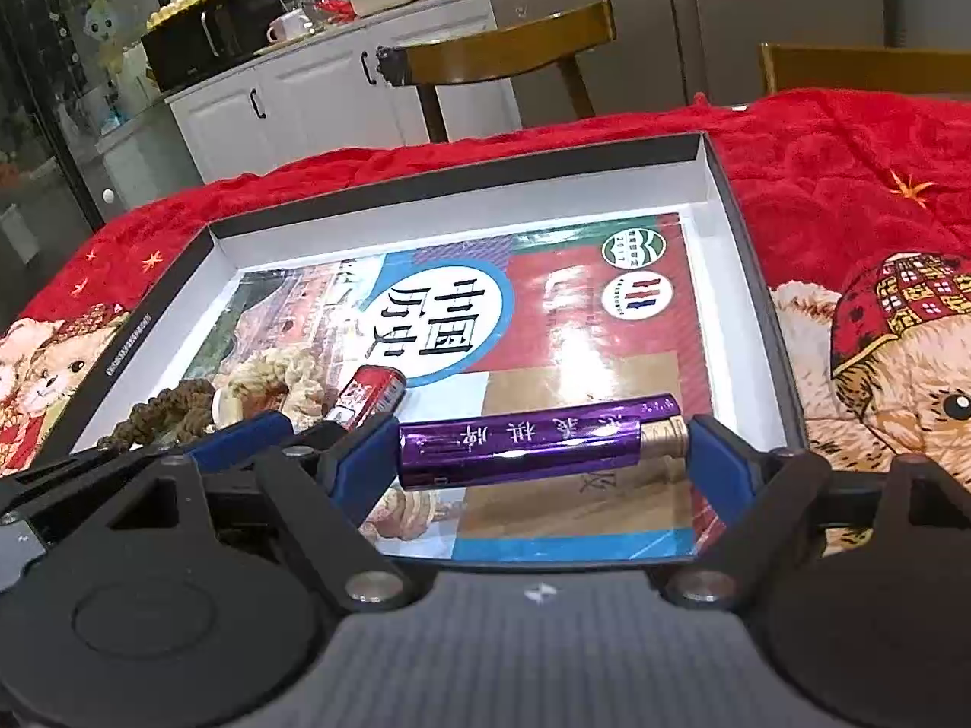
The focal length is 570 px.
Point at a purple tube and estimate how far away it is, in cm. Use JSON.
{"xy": [588, 436], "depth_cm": 13.9}
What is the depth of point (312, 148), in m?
1.820
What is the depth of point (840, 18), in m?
1.073
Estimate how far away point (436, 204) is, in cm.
31.1
